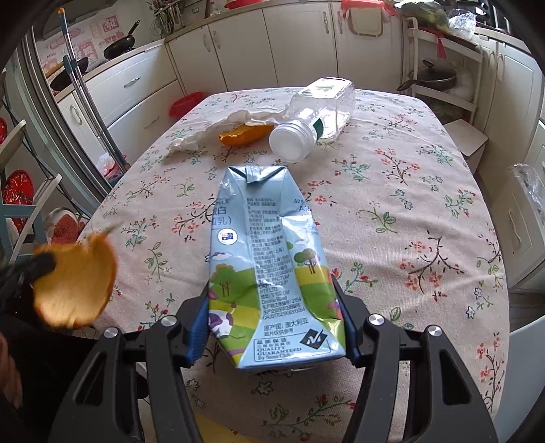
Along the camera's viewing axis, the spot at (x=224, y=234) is 11 centimetres out.
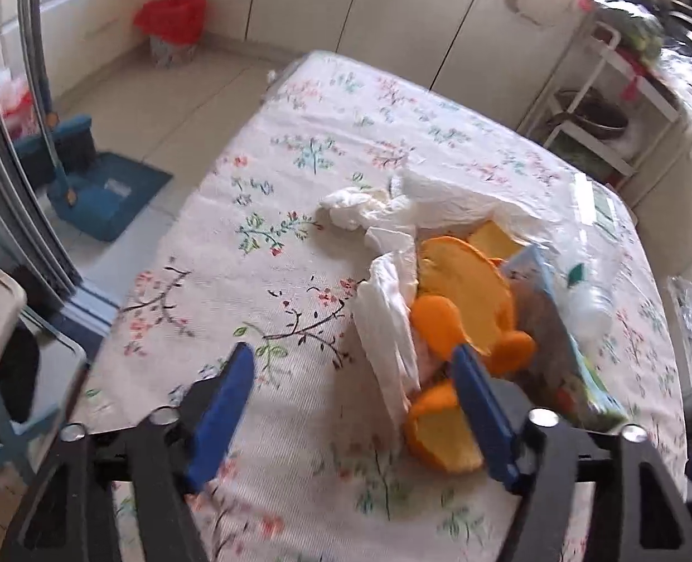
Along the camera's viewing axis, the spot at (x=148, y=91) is 87 centimetres out.
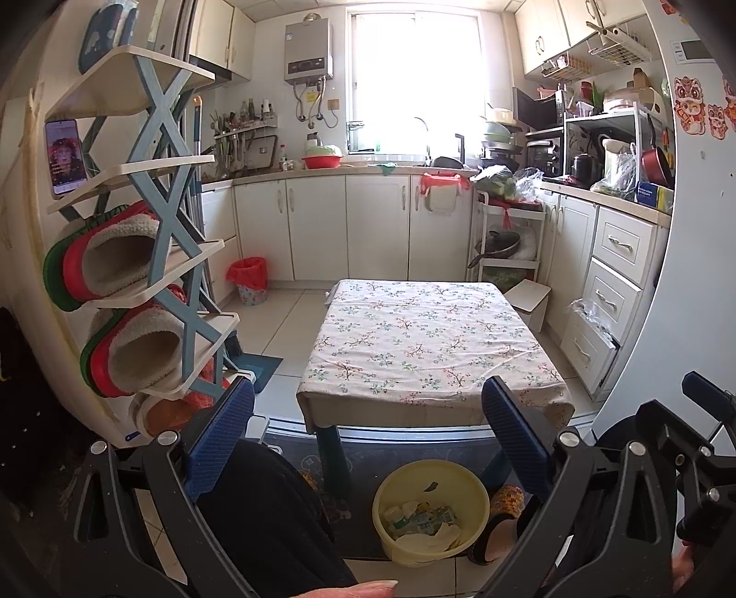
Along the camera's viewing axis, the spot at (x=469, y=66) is 152 centimetres out.
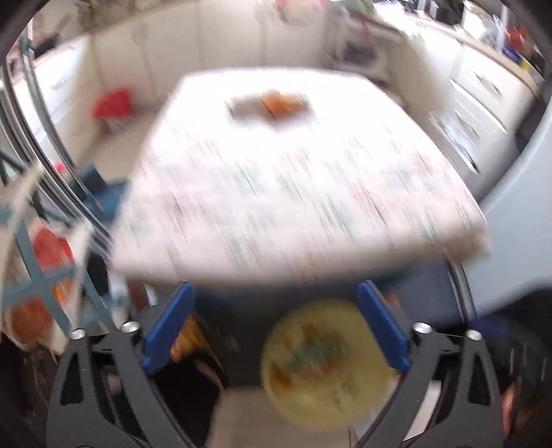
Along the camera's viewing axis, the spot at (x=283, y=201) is 21 centimetres out.
